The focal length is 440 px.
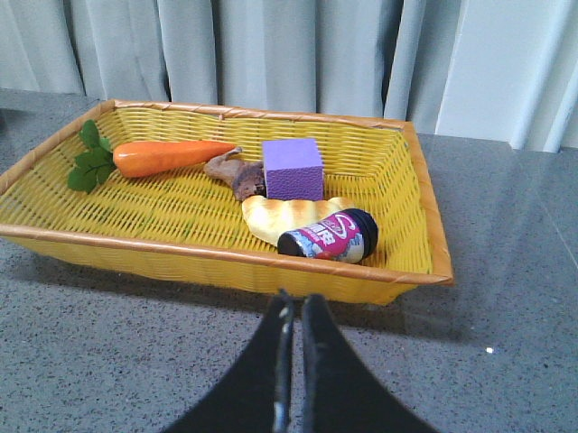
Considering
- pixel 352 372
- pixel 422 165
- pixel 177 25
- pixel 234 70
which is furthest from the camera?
pixel 234 70

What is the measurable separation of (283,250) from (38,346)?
200 millimetres

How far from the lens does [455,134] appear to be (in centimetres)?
69.9

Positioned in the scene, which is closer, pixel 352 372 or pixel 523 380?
pixel 352 372

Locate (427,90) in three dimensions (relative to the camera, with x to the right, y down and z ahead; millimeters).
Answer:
(205, -177, 674)

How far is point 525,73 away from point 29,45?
0.765 m

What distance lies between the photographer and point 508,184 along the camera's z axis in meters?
0.578

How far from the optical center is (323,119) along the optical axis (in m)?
0.542

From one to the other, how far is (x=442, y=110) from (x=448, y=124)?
25mm

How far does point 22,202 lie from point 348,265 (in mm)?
309

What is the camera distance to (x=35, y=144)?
60.9 centimetres

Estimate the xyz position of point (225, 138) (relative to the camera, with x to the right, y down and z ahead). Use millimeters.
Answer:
(-85, -87, 562)

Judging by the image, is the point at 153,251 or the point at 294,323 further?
the point at 153,251

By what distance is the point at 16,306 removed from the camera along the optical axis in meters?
0.366

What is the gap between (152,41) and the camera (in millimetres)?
670

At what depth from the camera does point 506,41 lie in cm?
60.7

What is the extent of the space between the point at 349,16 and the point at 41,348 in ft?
1.803

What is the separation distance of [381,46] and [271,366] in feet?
2.053

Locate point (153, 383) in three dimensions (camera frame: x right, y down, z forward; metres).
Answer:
(-0.098, 0.125, 0.314)

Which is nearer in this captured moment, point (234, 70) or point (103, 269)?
point (103, 269)

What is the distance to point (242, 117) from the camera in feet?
1.825

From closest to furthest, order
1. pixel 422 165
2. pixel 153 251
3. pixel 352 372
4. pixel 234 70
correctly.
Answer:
pixel 352 372, pixel 153 251, pixel 422 165, pixel 234 70

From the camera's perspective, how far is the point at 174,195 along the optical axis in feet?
1.648
